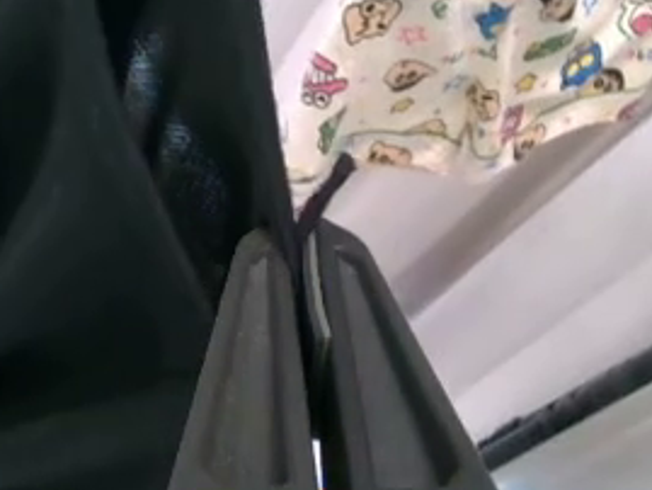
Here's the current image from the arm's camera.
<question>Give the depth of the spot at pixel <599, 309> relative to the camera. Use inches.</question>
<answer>42 inches</answer>
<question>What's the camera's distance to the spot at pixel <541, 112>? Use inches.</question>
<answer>30 inches</answer>
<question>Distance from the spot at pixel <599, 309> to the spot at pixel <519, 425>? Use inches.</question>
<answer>13 inches</answer>
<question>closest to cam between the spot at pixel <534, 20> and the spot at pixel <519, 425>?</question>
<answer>the spot at pixel <534, 20></answer>
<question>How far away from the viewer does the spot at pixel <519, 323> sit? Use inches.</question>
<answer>45 inches</answer>
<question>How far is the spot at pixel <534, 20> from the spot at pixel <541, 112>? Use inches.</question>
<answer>4 inches</answer>
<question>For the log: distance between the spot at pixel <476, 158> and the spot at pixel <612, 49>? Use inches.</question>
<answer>6 inches</answer>
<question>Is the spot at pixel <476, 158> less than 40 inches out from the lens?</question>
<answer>yes</answer>
